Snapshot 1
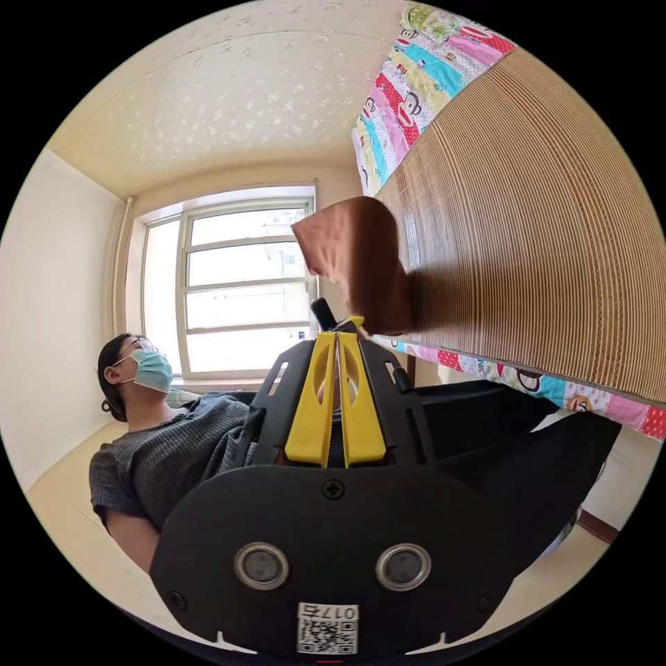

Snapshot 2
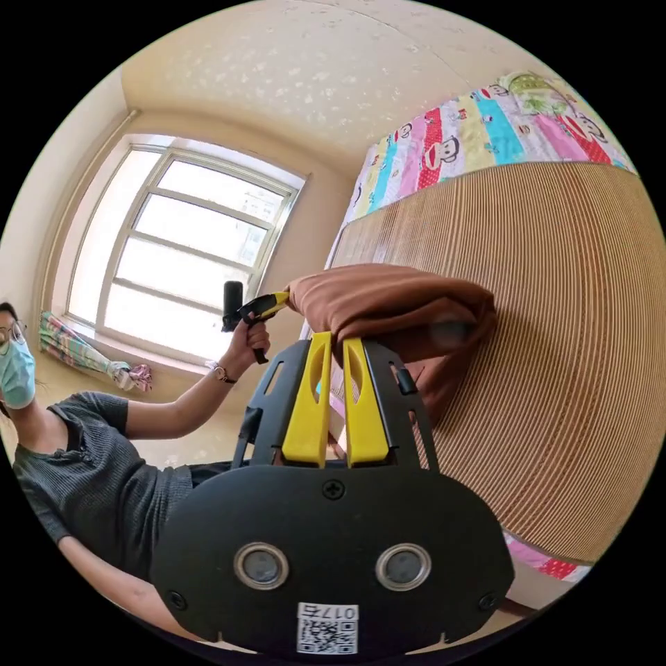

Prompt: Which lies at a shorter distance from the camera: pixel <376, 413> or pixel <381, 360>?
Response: pixel <376, 413>

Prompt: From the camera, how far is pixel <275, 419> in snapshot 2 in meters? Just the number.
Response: 0.07

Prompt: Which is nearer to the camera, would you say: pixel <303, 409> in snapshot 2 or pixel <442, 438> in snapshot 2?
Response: pixel <303, 409> in snapshot 2

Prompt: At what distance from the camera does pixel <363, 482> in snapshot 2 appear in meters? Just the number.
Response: 0.05

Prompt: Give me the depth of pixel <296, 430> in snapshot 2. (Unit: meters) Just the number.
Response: 0.07

